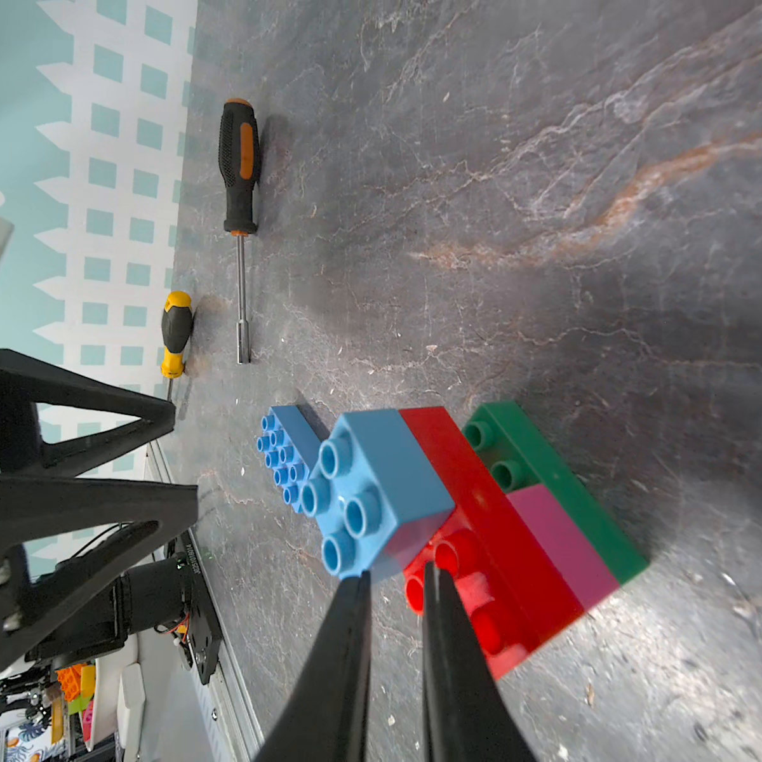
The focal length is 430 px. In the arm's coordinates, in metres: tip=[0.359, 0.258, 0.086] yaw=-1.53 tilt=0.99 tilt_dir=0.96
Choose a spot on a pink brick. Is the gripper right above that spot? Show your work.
Pink brick: pixel (561, 538)
Going straight down, the gripper lands at: (578, 547)
Error right in the image ≈ 0.010 m (measured parallel to the ground, though from here the point appears left of the landing spot)
Error up in the image ≈ 0.010 m
Image right, in the arm's axes = (cos(yaw), sin(yaw)) = (cos(-1.53), sin(-1.53)) = (0.041, -0.999)
Image up, in the arm's axes = (-sin(yaw), cos(yaw)) = (0.999, 0.041)
Move = error right × image right + error up × image up = 0.010 × (0.041, -0.999) + 0.010 × (0.999, 0.041) = (0.010, -0.010) m
Goal = tip + move = (0.359, 0.258) + (0.010, -0.010) = (0.369, 0.248) m
Distance to move = √(0.010² + (-0.010)²) = 0.014 m
Lined up (within 0.02 m)? 0.014 < 0.02, so yes
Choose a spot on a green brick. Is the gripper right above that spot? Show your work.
Green brick: pixel (501, 432)
Going straight down, the gripper lands at: (578, 547)
Error right in the image ≈ -0.016 m
Error up in the image ≈ 0.035 m
Image right, in the arm's axes = (cos(yaw), sin(yaw)) = (cos(-1.53), sin(-1.53)) = (0.041, -0.999)
Image up, in the arm's axes = (-sin(yaw), cos(yaw)) = (0.999, 0.041)
Move = error right × image right + error up × image up = -0.016 × (0.041, -0.999) + 0.035 × (0.999, 0.041) = (0.034, 0.017) m
Goal = tip + move = (0.359, 0.258) + (0.034, 0.017) = (0.393, 0.275) m
Distance to move = √(0.034² + 0.017²) = 0.038 m
Lined up (within 0.02 m)? 0.038 ≥ 0.02, so no
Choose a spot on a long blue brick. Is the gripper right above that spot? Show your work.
Long blue brick: pixel (374, 496)
Going straight down, the gripper lands at: (578, 547)
Error right in the image ≈ -0.010 m
Error up in the image ≈ 0.022 m
Image right, in the arm's axes = (cos(yaw), sin(yaw)) = (cos(-1.53), sin(-1.53)) = (0.041, -0.999)
Image up, in the arm's axes = (-sin(yaw), cos(yaw)) = (0.999, 0.041)
Move = error right × image right + error up × image up = -0.010 × (0.041, -0.999) + 0.022 × (0.999, 0.041) = (0.022, 0.011) m
Goal = tip + move = (0.359, 0.258) + (0.022, 0.011) = (0.381, 0.269) m
Distance to move = √(0.022² + 0.011²) = 0.025 m
Lined up (within 0.02 m)? 0.025 ≥ 0.02, so no
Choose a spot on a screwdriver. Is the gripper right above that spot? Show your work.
Screwdriver: pixel (239, 128)
Going straight down, the gripper lands at: (578, 547)
Error right in the image ≈ -0.248 m
Error up in the image ≈ 0.241 m
Image right, in the arm's axes = (cos(yaw), sin(yaw)) = (cos(-1.53), sin(-1.53)) = (0.041, -0.999)
Image up, in the arm's axes = (-sin(yaw), cos(yaw)) = (0.999, 0.041)
Move = error right × image right + error up × image up = -0.248 × (0.041, -0.999) + 0.241 × (0.999, 0.041) = (0.231, 0.258) m
Goal = tip + move = (0.359, 0.258) + (0.231, 0.258) = (0.590, 0.516) m
Distance to move = √(0.231² + 0.258²) = 0.346 m
Lined up (within 0.02 m)? 0.346 ≥ 0.02, so no
